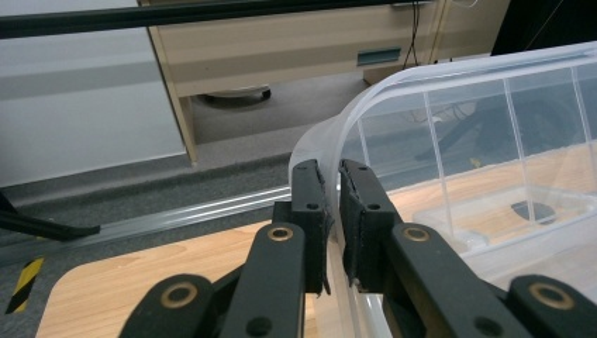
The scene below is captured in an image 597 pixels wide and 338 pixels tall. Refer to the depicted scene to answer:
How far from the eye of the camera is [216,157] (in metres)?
1.42

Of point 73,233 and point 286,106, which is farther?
point 286,106

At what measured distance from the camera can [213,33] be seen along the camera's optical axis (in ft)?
3.59

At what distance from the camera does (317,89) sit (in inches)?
74.94

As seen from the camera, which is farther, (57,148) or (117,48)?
(57,148)

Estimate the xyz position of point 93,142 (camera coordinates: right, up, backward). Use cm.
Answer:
(-78.9, 9.6, -117.0)

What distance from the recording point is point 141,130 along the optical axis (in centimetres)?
119.6

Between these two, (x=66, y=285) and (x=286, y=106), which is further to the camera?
(x=286, y=106)

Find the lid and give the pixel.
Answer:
(331, 148)

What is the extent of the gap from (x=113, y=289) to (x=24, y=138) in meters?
1.14

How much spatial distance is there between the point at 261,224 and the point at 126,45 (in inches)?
37.44

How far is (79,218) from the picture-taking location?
114.4 cm

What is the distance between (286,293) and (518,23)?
1.46m

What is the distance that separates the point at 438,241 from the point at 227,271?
11.23 inches

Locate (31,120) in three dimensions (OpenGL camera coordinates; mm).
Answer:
(-928, 165, -1054)

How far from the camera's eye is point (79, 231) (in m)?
1.06

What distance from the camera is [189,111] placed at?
1.48m

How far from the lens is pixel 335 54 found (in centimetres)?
127.8
